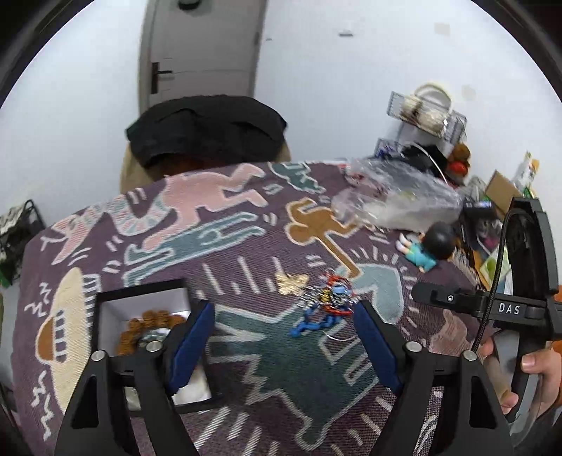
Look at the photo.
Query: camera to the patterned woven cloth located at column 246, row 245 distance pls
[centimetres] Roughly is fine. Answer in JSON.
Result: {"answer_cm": 31}
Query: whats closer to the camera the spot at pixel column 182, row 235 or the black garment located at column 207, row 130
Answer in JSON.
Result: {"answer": "spot at pixel column 182, row 235"}
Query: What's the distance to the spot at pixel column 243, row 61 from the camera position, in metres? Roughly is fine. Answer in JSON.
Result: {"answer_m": 1.16}
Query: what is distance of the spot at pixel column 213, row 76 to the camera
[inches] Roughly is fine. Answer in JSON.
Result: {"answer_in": 45}
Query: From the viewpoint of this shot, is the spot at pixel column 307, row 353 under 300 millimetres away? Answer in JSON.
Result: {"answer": true}
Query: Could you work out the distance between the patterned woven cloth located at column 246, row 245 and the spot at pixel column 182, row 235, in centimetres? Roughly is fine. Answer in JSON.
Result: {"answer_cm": 10}
